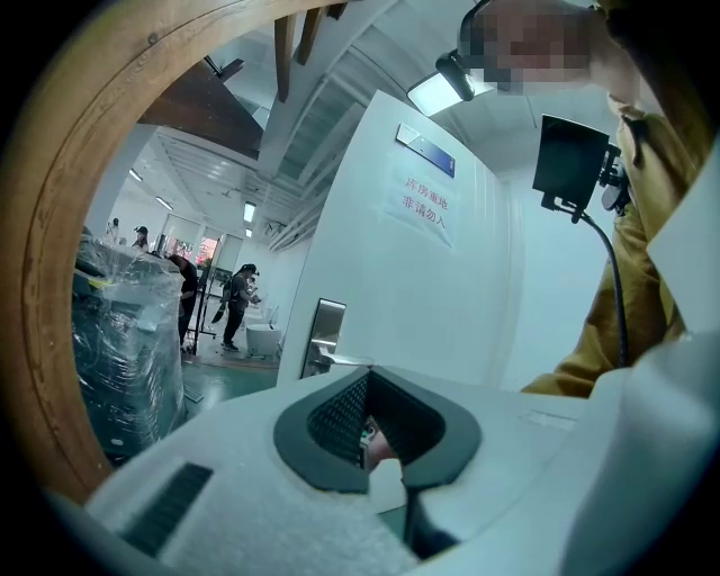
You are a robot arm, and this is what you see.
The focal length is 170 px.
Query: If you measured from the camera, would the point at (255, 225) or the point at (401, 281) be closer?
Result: the point at (401, 281)
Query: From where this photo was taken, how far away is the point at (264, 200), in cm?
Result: approximately 240cm
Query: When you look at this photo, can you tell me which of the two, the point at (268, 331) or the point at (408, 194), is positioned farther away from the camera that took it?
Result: the point at (268, 331)
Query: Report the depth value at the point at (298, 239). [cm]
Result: approximately 300cm
